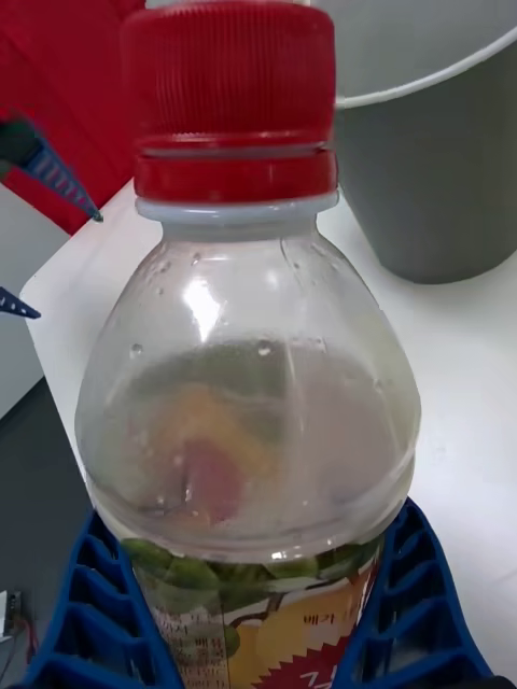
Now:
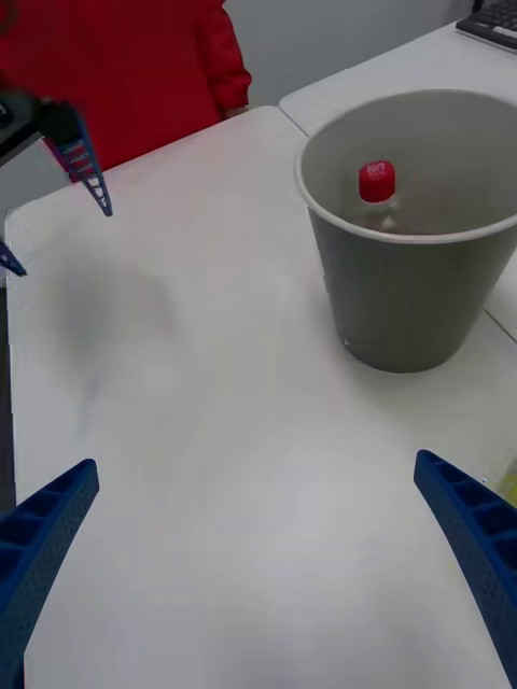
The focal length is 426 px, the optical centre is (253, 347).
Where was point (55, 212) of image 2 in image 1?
[59, 271]
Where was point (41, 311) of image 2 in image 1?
[75, 365]
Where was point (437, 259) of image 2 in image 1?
[477, 87]
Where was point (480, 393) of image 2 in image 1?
out of view
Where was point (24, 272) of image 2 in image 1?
[35, 314]
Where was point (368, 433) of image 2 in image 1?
[462, 350]
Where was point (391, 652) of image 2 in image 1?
out of view
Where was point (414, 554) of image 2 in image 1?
out of view
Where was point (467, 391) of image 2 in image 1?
out of view
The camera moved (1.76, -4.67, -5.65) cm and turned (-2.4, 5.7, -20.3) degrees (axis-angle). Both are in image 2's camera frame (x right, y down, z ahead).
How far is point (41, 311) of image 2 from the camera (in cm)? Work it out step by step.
Same point in image 1: (75, 365)
Lens distortion: small
Corrected for the turn = (75, 365) rotated by (2.4, -5.7, 20.3) degrees = (32, 274)
Disparity in y = 274 − 311 = -37 px
Pixels from centre = 274 − 347 = -73 px
Depth = (focal length × move down − pixels from centre × move ahead) ÷ disparity = (426 × (-4.67) − (-73) × (-5.65)) ÷ (-37) = (-1989.42 − 412.45) ÷ (-37) = -2401.87 ÷ (-37) = 64.9 cm
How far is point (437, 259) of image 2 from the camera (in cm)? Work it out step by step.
Same point in image 1: (477, 87)
Lens distortion: too large to triangulate
Depth ≈ 30.7 cm
